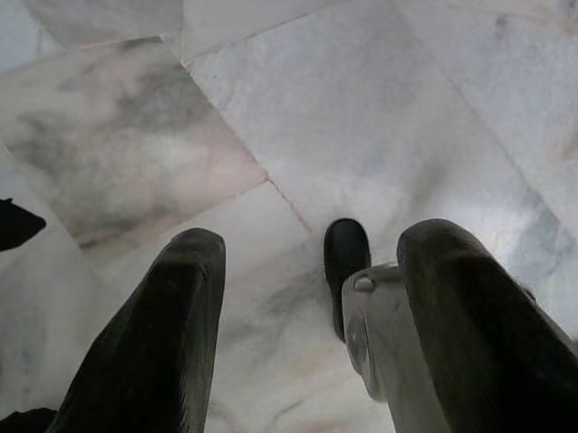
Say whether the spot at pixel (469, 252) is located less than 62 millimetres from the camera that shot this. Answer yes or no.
No
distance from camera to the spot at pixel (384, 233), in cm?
~63.7 centimetres
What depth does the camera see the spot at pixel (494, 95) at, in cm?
~64.1 centimetres
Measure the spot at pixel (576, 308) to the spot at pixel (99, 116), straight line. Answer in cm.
~82.2 centimetres
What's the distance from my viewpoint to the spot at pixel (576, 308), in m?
~0.644 metres
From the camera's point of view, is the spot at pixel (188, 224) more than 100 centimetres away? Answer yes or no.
No
